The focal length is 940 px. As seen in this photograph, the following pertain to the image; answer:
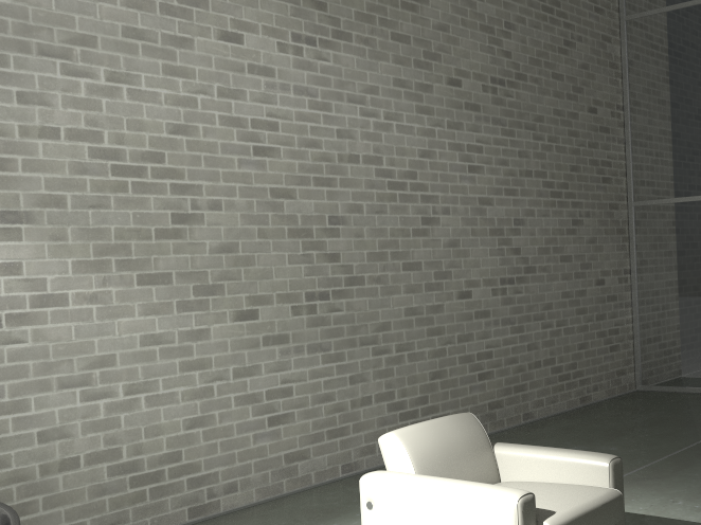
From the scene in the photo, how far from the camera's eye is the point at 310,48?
649 centimetres

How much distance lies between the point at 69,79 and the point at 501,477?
10.1 feet

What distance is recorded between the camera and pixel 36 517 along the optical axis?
4783 mm

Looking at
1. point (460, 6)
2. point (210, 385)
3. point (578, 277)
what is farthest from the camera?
point (578, 277)

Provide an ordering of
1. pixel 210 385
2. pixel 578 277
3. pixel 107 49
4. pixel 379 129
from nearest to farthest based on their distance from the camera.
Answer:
pixel 107 49, pixel 210 385, pixel 379 129, pixel 578 277

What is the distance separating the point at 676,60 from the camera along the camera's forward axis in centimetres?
975

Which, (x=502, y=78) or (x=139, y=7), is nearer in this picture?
(x=139, y=7)

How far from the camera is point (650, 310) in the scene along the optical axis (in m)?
9.98

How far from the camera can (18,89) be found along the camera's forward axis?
4838 millimetres

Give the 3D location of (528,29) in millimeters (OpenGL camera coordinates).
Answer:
(1638, 2141, -8709)

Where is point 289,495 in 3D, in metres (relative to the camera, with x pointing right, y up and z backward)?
(-0.40, -1.53, -6.10)

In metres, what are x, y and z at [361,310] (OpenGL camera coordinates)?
(0.08, -0.35, -6.77)

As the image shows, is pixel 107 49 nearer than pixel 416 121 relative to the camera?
Yes

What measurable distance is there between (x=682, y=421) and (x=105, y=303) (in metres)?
5.26

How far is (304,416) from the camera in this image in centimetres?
628

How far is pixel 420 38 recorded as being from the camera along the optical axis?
745 cm

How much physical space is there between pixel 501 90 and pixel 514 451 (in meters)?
4.50

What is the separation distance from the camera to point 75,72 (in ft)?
16.7

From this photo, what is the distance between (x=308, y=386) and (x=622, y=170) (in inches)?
206

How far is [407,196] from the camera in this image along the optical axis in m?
7.23

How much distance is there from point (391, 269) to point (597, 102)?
12.6ft

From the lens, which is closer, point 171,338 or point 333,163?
point 171,338

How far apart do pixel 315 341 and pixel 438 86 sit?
249 centimetres
